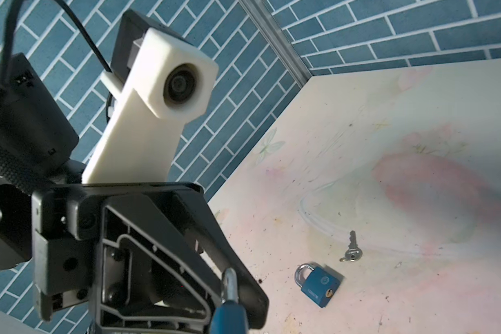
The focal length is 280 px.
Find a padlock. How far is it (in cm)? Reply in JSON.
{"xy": [321, 283], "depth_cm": 33.7}
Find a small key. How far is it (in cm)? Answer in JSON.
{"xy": [354, 252], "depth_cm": 34.4}
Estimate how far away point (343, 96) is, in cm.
56.1
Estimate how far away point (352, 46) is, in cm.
55.6
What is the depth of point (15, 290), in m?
0.722
